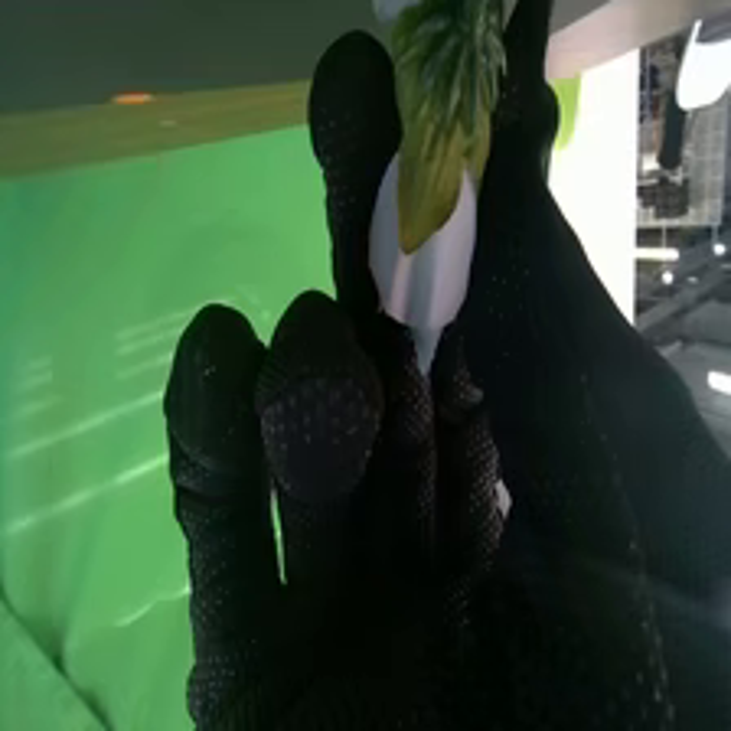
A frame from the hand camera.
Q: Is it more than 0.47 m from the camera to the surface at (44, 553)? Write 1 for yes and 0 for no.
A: 1
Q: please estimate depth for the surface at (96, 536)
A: 1.059 m
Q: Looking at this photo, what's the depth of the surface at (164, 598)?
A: 1.168 m
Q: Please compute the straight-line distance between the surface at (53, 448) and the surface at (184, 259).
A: 0.442 m
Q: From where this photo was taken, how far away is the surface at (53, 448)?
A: 0.983 m
